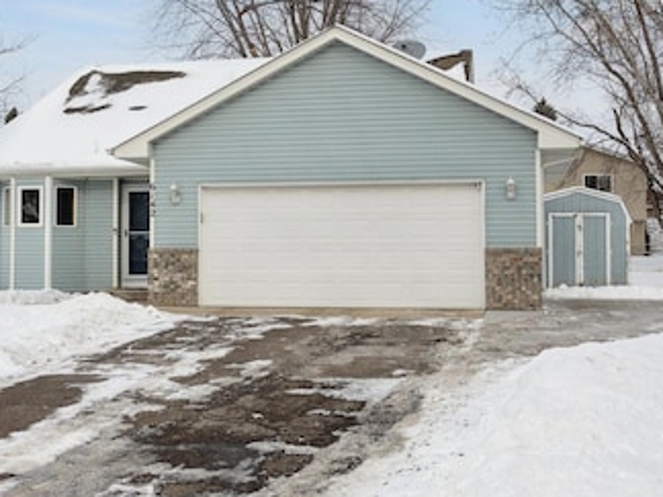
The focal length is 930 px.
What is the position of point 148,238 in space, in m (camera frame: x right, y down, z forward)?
(-3.76, -0.21, 18.86)

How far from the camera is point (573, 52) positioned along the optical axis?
83.2 ft

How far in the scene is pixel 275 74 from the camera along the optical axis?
53.3 feet

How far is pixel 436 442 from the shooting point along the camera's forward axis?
6.45 meters

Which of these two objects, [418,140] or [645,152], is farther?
[645,152]

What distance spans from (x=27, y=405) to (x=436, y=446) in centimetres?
372

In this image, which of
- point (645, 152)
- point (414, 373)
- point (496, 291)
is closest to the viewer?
point (414, 373)

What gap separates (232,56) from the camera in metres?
34.3

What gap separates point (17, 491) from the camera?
5530 mm

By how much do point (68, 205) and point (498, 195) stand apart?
28.9 ft

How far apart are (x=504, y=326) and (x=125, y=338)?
17.2ft

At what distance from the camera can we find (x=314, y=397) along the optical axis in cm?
833

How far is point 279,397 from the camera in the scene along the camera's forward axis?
8345mm

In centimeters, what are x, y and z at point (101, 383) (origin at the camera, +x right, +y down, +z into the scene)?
(-225, 132, 903)

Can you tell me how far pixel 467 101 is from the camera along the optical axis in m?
15.6

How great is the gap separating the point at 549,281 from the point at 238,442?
16.6m

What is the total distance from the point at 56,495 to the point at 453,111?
11.5 metres

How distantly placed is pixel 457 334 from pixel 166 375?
4.40 metres

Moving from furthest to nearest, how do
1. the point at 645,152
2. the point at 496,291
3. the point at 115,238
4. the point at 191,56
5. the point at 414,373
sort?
the point at 645,152 → the point at 191,56 → the point at 115,238 → the point at 496,291 → the point at 414,373

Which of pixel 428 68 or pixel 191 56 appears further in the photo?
pixel 191 56

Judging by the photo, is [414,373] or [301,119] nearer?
[414,373]

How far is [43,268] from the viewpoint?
18350 mm

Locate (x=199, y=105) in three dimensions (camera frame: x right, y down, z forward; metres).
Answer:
(-2.35, -2.54, 16.25)
